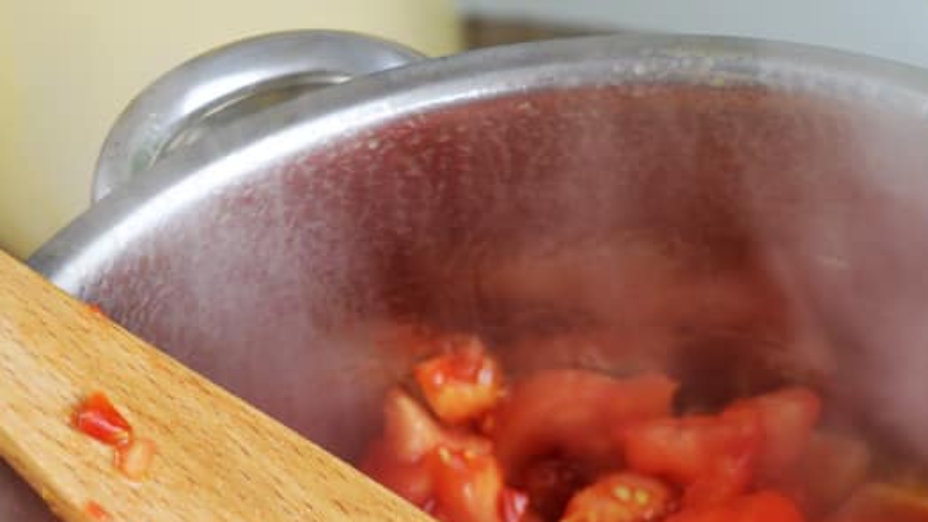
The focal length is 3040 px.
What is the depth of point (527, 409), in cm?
50.4
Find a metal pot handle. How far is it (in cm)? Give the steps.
Location: (233, 89)
Edge pixels: (102, 150), (414, 50)
Size in pixels = √((414 − 102)² + (150 − 50)²) = 328 px
True size ≈ 4.9 cm
Distance from the camera = focal length × true size / size in pixels = 3040 × 4.9 / 328 = 45.4 cm
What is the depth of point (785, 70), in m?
0.458
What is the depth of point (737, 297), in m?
0.504
